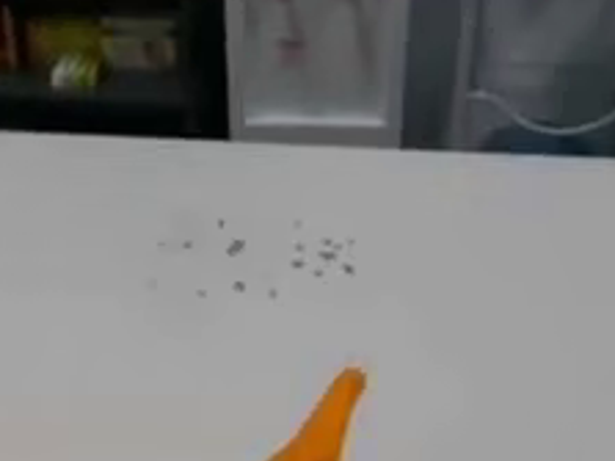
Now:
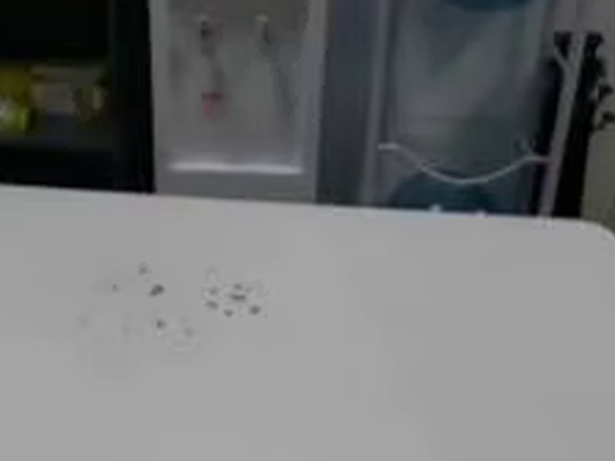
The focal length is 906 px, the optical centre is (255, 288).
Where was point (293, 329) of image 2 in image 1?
[393, 291]
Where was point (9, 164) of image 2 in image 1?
[77, 119]
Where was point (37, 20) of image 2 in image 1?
out of view
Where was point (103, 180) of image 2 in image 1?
[174, 132]
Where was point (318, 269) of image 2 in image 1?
[419, 221]
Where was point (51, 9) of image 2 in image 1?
out of view
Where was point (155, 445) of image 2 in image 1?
[234, 429]
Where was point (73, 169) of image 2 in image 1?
[145, 126]
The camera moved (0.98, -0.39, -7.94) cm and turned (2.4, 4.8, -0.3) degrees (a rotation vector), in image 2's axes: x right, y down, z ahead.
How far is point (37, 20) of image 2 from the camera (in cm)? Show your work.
Match in image 1: out of view, so can't triangulate
Depth ≈ 187.9 cm
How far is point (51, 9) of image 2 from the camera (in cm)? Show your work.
Match in image 1: out of view, so can't triangulate
Depth ≈ 186.7 cm
